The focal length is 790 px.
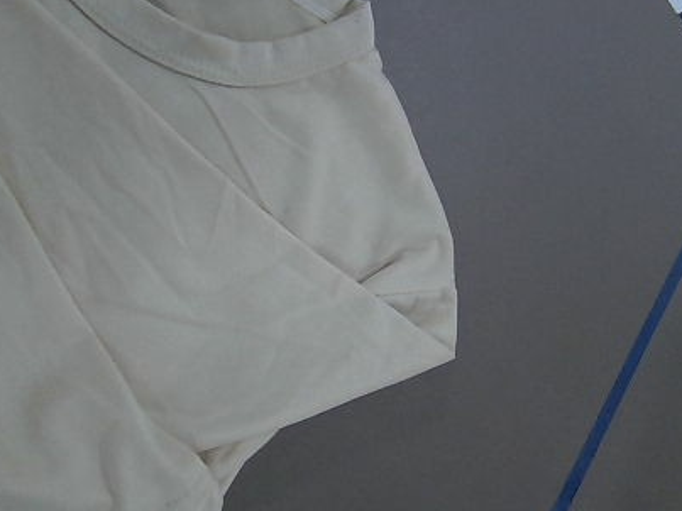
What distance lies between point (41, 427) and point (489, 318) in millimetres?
206

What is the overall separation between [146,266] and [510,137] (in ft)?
0.64

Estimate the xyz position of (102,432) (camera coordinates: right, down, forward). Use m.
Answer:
(-0.082, 0.061, 0.273)

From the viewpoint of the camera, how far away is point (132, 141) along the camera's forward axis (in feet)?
0.94

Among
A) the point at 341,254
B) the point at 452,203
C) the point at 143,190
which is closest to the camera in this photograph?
the point at 143,190

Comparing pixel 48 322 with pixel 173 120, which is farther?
pixel 173 120

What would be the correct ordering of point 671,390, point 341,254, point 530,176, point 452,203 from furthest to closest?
point 671,390 > point 530,176 > point 452,203 > point 341,254

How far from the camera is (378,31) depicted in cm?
35.0

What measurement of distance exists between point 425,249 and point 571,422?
5.18 inches

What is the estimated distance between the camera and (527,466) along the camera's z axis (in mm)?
385

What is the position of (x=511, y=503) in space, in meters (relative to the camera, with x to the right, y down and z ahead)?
(0.083, 0.120, 0.379)

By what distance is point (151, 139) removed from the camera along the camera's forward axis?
0.29 m

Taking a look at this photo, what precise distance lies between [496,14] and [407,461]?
22.0cm

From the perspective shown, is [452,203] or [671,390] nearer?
[452,203]

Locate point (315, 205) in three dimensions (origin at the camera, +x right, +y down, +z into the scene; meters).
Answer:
(-0.010, -0.021, 0.327)

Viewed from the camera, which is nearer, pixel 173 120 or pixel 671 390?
pixel 173 120

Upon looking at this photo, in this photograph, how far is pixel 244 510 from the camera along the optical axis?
307mm

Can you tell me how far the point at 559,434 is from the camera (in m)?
0.40

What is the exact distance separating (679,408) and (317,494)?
24.3 centimetres

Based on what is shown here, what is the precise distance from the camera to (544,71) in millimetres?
403

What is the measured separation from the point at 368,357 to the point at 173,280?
0.08 m

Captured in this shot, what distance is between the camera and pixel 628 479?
0.42m

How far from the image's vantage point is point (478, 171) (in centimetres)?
37.7
